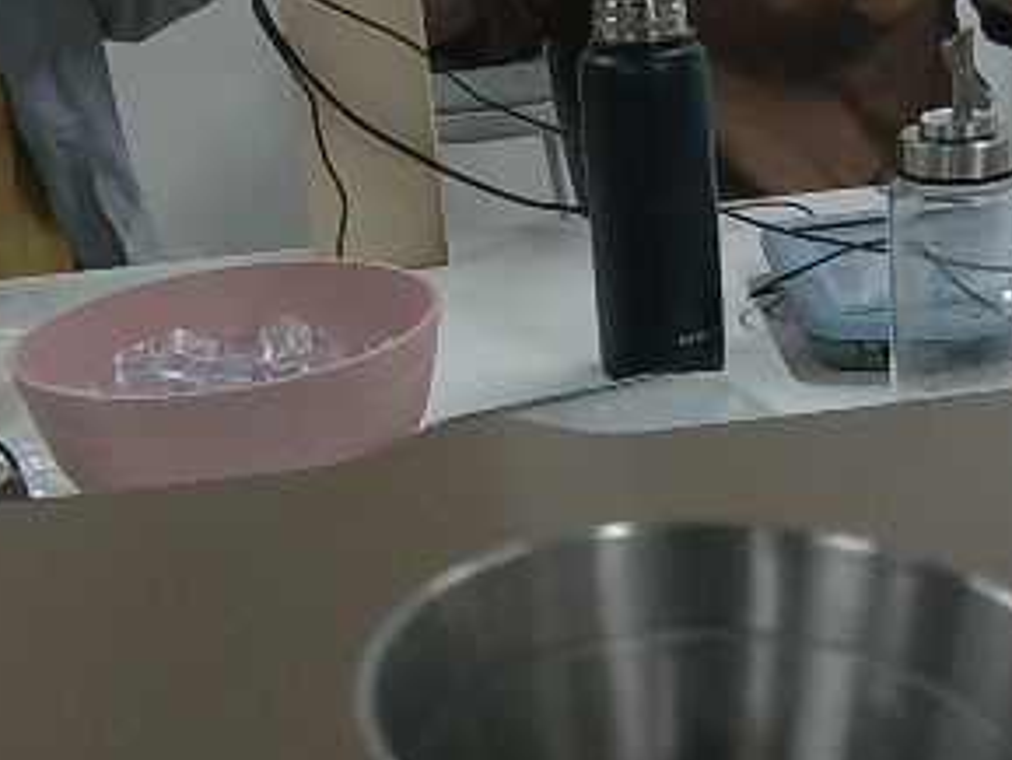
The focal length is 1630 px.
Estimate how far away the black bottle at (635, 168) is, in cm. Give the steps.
True span ≈ 6.7 cm
Opposite edges: (586, 171), (712, 164)
Span in the image = √((712 − 586)² + (171 − 164)²) = 126 px
Distance = focal length × true span ÷ span in the image = 1630 × 6.7 ÷ 126 = 86.7 cm
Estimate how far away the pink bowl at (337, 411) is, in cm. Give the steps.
True span ≈ 17.4 cm
Opposite edges: (24, 397), (434, 345)
Span in the image = √((434 − 24)² + (397 − 345)²) = 413 px
Distance = focal length × true span ÷ span in the image = 1630 × 17.4 ÷ 413 = 68.7 cm
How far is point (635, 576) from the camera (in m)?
0.213
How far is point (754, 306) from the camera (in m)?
1.018
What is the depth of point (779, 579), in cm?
21.2
